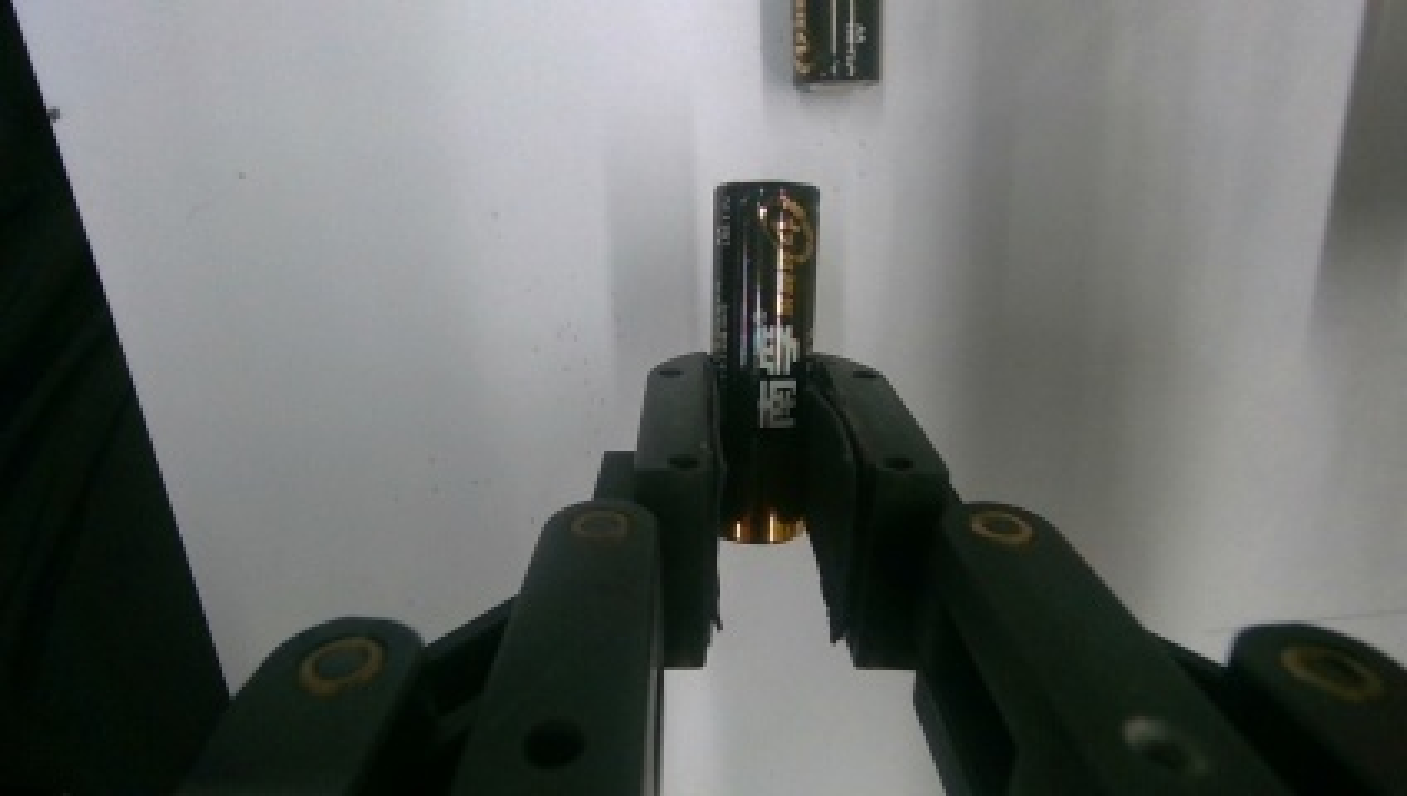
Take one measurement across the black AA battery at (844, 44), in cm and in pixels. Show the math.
Physical size ≈ 1.3 cm
Opposite edges: (794, 44), (877, 44)
Size in pixels = 877 - 794 = 83 px
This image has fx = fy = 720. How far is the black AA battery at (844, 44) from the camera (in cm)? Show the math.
Depth = focal length × physical size / size in pixels = 720 × 1.3 / 83 = 11.3 cm
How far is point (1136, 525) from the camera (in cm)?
15.0
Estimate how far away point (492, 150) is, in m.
0.124
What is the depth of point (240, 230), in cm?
12.7
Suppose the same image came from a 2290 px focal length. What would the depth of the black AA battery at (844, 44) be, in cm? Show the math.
Depth = focal length × physical size / size in pixels = 2290 × 1.3 / 83 = 35.9 cm
